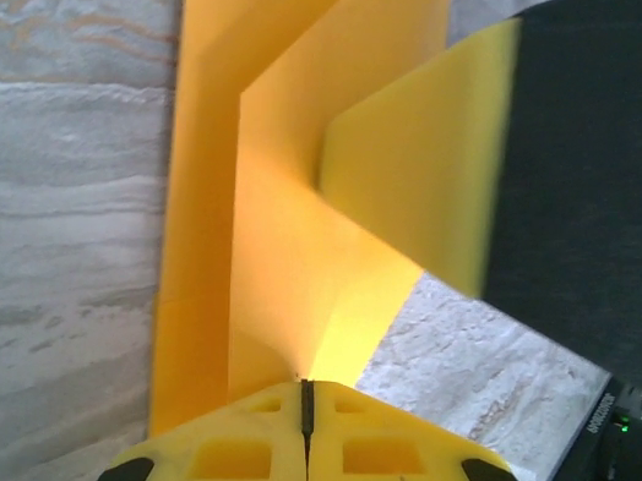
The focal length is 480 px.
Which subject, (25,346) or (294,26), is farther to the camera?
(294,26)

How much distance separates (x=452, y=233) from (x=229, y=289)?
0.053 m

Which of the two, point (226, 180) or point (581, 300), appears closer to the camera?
point (581, 300)

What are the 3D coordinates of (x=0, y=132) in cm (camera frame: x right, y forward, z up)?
(-4.8, 6.9, 1.6)

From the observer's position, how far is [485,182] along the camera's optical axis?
0.060 metres

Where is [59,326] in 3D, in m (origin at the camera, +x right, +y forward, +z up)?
(-0.044, 0.078, -0.014)

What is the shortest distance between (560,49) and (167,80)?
6.4 centimetres

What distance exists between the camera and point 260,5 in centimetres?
9.7

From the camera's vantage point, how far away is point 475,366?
0.194m

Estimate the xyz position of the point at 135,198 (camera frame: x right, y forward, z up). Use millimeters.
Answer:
(-34, 85, 8)

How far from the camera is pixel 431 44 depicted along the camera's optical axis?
13.0cm

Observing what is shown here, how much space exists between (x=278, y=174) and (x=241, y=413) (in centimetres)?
4.4

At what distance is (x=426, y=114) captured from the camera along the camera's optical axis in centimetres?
6.7

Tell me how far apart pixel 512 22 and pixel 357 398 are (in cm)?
6.0

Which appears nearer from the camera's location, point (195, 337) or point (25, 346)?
point (25, 346)

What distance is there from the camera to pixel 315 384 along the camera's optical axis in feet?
0.285

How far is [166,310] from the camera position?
9.1cm

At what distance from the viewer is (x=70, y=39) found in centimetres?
7.4

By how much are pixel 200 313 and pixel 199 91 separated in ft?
0.144

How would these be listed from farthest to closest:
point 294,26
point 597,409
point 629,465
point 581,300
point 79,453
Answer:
1. point 597,409
2. point 629,465
3. point 294,26
4. point 79,453
5. point 581,300

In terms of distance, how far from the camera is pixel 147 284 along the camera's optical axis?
89 millimetres

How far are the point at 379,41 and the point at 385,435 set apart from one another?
82 mm

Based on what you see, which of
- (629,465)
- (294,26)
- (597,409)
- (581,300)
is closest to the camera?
(581,300)
